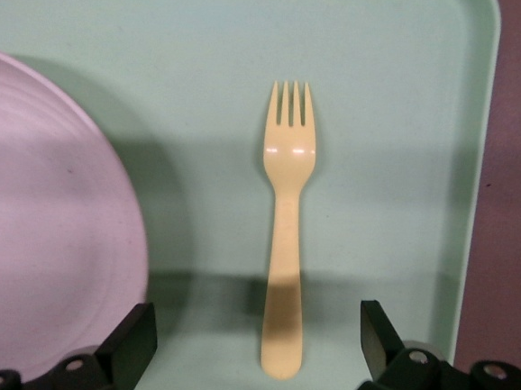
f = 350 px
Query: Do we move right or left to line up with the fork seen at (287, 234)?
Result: Right, as far as I can tell.
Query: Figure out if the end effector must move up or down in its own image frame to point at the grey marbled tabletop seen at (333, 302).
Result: No grey marbled tabletop in view, so I can't say.
